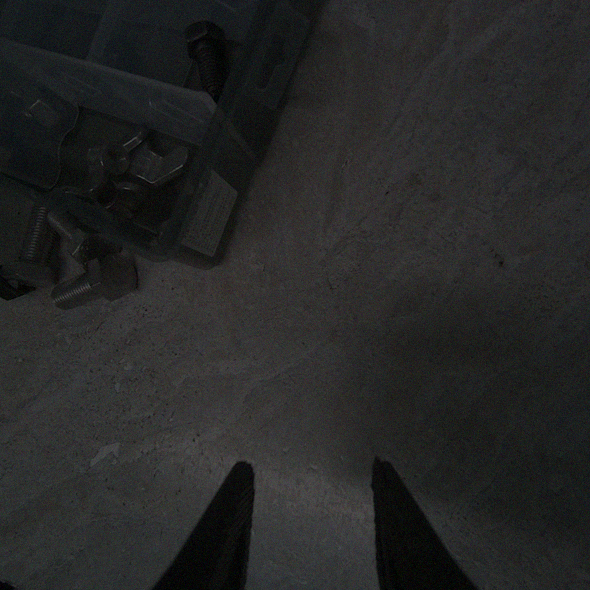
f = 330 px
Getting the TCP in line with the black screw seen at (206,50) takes 5.5 centimetres left and 11.7 centimetres up.
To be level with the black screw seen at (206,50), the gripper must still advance 16.3 centimetres.
